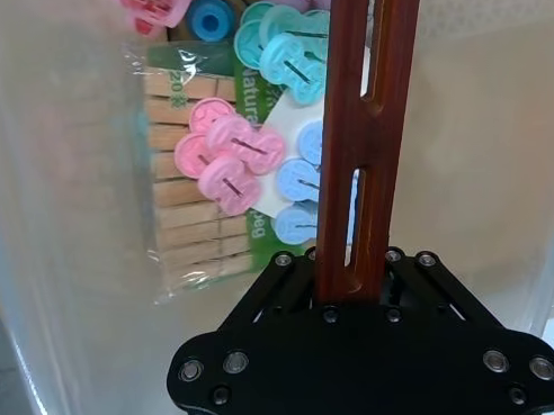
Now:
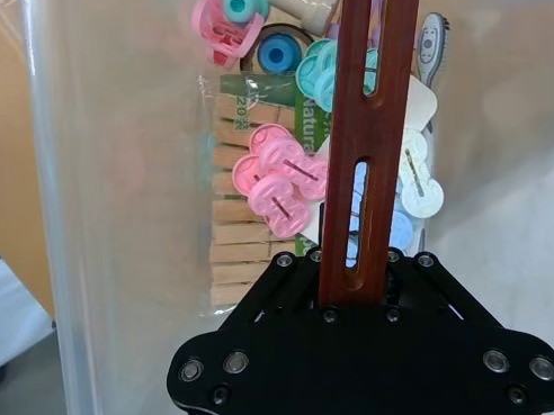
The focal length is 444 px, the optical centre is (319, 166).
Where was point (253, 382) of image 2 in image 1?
on the gripper
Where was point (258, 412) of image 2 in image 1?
on the gripper
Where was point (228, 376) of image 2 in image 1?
on the gripper
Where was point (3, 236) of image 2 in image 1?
out of view
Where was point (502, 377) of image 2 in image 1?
on the gripper
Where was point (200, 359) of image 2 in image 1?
on the gripper
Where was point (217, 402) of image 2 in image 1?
on the gripper
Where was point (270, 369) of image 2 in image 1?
on the gripper
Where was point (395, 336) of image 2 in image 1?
on the gripper
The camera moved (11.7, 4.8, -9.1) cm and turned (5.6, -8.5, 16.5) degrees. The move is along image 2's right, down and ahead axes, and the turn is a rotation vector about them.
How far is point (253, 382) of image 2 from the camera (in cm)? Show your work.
Match in image 1: it moves with the camera, so can't triangulate
Depth by eye: about 10.4 cm
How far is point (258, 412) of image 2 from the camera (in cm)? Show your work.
Match in image 1: it moves with the camera, so can't triangulate
Depth by eye: about 9.8 cm
